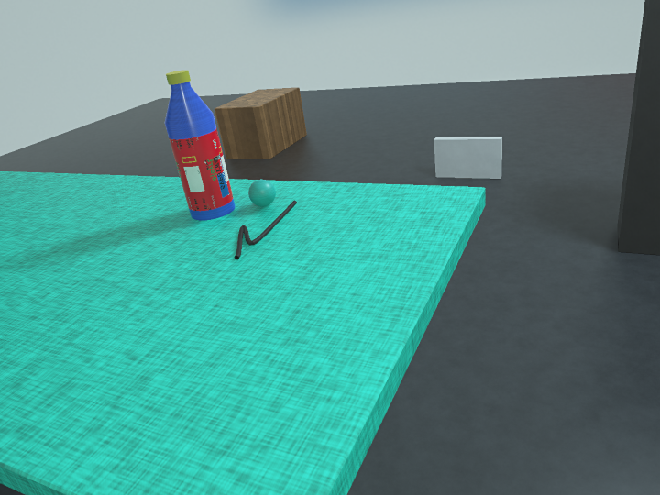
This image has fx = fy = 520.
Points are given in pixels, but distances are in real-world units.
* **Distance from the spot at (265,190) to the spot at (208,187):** 80 millimeters
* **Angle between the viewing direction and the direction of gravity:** 63°
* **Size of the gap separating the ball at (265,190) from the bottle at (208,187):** 26 millimeters
